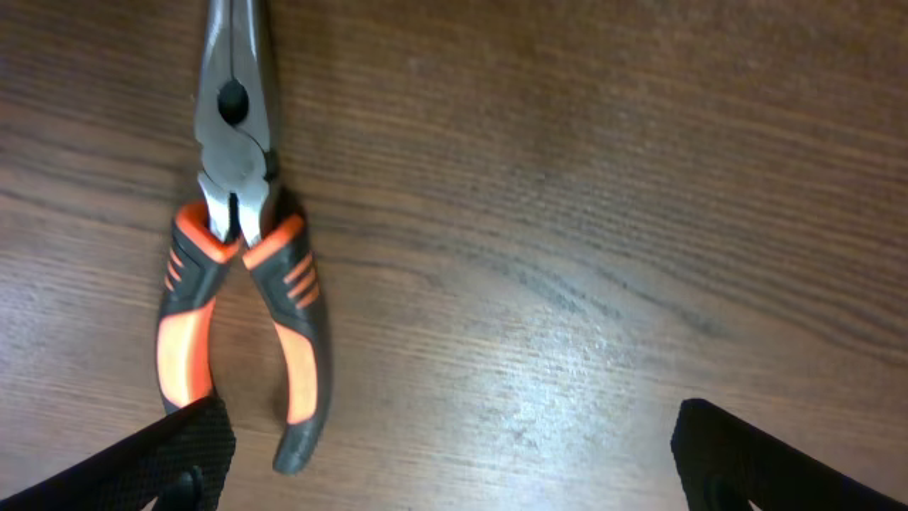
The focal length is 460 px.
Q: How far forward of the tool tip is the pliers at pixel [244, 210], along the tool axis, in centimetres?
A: Approx. 4.3 centimetres.
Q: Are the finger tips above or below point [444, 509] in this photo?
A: Above.
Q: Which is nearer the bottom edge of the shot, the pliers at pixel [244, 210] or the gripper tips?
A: The gripper tips.
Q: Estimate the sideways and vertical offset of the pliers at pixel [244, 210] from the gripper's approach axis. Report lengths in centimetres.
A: 5.5 centimetres left, then 3.1 centimetres up.
